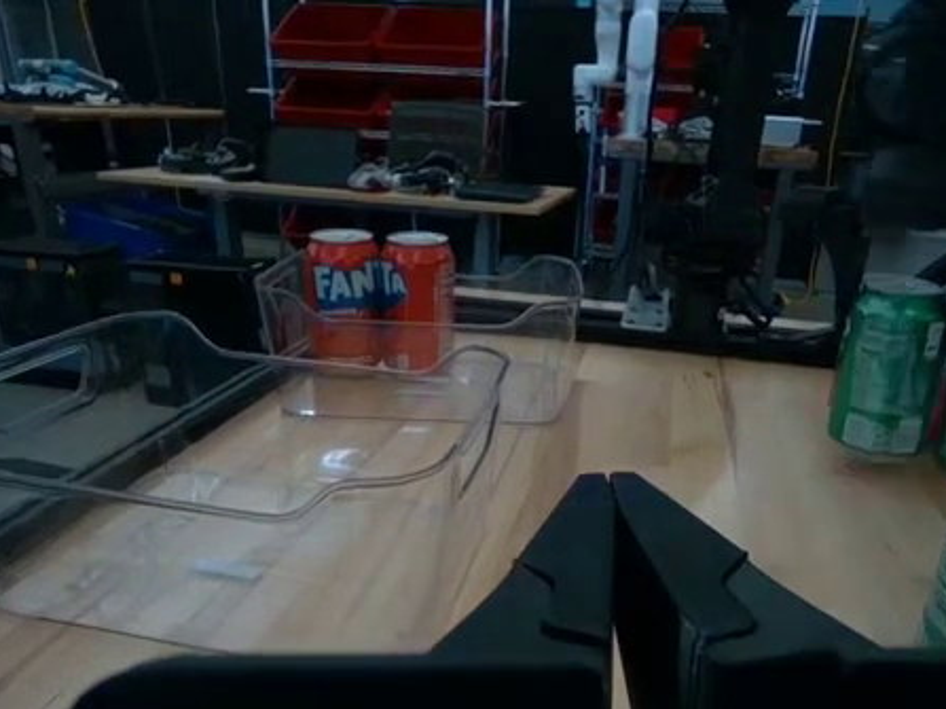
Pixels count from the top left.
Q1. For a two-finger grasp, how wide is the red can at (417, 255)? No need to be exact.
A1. Approximately 64 mm.

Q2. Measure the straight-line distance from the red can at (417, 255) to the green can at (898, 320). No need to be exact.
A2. Best guess: 383 mm.

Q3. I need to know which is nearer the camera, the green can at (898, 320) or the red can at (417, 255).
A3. The green can is closest.

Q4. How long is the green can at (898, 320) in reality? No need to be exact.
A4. Approximately 133 mm.

